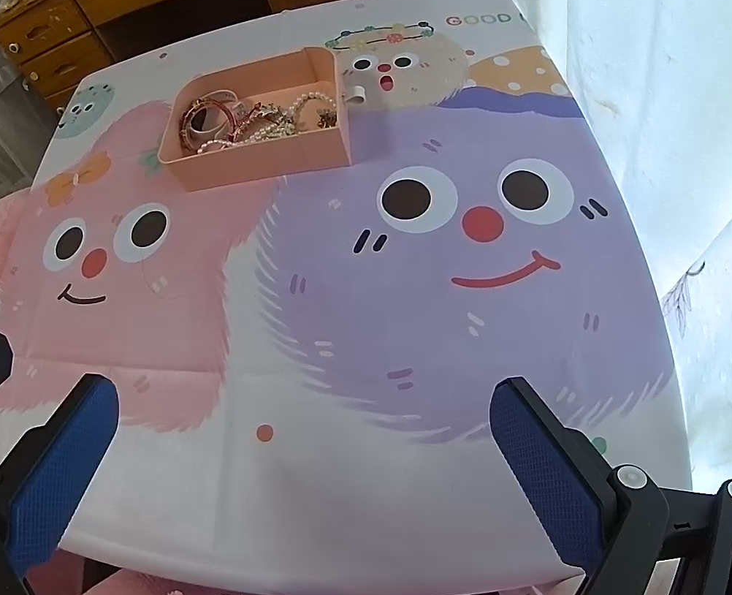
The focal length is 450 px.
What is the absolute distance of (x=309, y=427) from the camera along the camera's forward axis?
300mm

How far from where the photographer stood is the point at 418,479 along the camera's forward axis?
0.908 ft

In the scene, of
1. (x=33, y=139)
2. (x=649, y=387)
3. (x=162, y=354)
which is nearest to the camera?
(x=649, y=387)

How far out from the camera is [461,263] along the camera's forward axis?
1.097 ft

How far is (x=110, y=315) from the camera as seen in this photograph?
362 mm

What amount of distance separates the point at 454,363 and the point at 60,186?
499mm

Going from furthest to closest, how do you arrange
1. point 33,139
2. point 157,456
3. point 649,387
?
point 33,139, point 157,456, point 649,387

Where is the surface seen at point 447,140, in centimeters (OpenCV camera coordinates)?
(7.6, -13.9, 38.5)

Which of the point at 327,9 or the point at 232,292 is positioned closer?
the point at 232,292

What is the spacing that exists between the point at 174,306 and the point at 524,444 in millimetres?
326

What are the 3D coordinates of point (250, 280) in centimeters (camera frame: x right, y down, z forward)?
(-9.3, -1.3, 35.5)

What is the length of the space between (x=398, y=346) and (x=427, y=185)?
0.463ft

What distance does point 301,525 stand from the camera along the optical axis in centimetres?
27.3

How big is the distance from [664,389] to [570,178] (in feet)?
0.623

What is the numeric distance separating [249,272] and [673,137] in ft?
1.114

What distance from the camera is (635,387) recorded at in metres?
0.274

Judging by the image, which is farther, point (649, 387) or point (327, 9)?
point (327, 9)

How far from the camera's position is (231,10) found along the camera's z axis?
1.020 meters

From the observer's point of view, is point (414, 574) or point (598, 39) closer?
point (414, 574)

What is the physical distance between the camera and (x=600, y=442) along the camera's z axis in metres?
0.265

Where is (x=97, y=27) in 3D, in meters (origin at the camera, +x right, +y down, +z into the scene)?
(-0.706, -0.724, 0.885)

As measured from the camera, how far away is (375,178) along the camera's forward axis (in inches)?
14.91

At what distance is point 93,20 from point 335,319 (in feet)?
3.735
